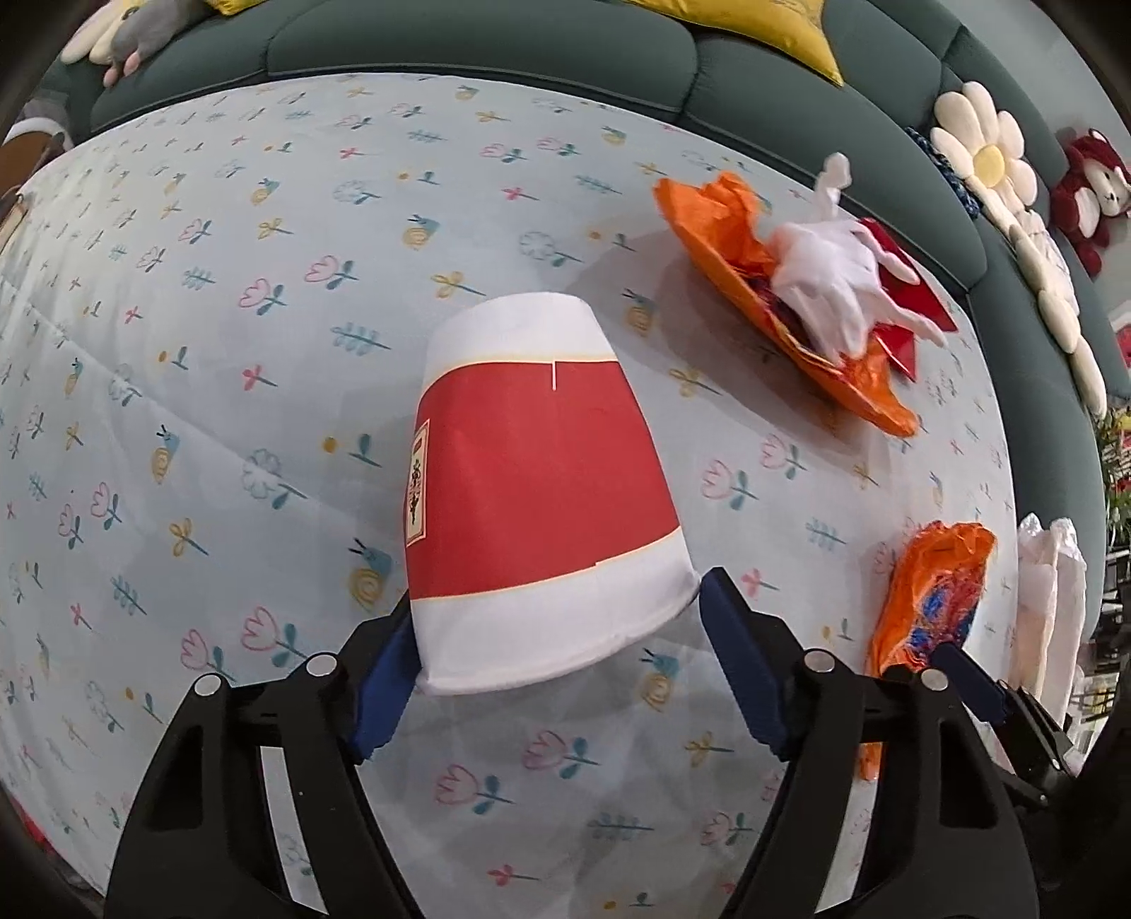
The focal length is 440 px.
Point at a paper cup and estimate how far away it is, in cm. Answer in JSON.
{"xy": [537, 488], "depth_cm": 8.9}
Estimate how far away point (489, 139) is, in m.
0.183
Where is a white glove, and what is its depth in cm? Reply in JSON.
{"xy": [833, 282], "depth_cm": 12.9}
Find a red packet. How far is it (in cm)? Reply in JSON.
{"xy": [912, 297], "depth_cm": 16.9}
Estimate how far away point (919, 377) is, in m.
0.201
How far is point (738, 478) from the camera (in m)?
0.153
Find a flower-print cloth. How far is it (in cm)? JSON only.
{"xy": [211, 297], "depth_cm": 12.8}
